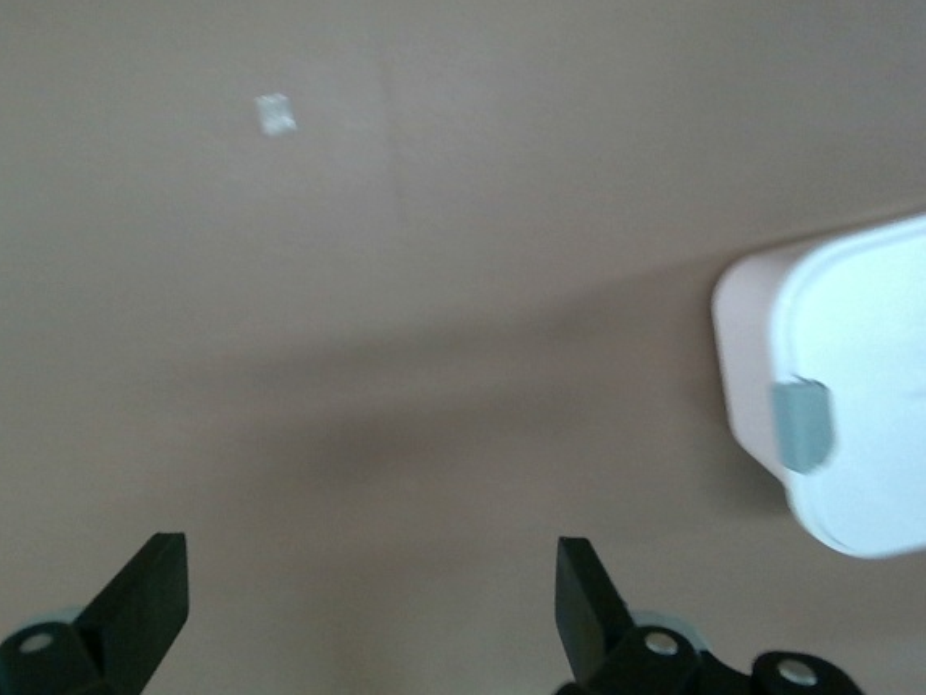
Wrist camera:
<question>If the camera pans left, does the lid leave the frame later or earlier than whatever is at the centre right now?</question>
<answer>earlier</answer>
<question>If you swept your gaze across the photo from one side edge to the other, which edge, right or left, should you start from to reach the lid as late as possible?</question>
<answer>left</answer>
